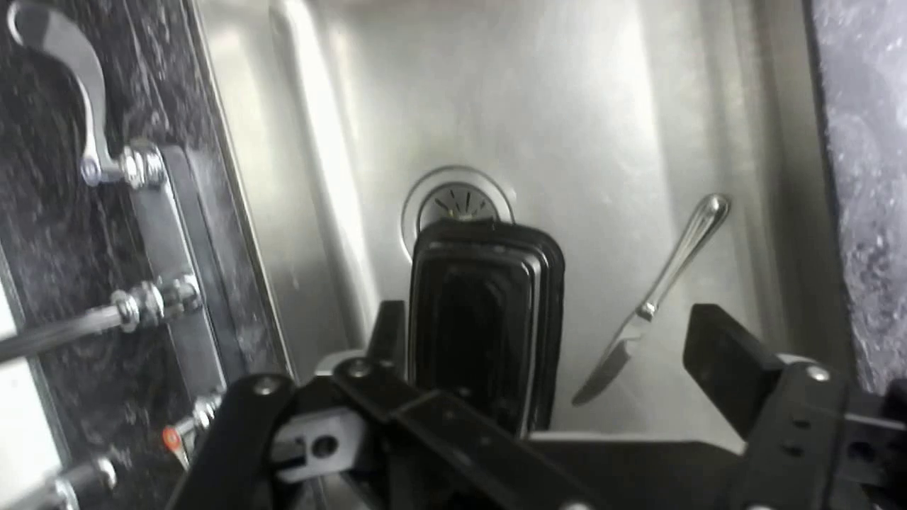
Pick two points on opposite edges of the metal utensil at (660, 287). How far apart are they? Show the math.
Real size ≈ 22.5 cm
Opposite edges: (583, 403), (722, 195)
Size in the image = sqrt((722 - 583)^2 + (403 - 195)^2) = 250 px
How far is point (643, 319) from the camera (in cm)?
46.3
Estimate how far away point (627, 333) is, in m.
0.471
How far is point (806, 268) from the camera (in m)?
0.356
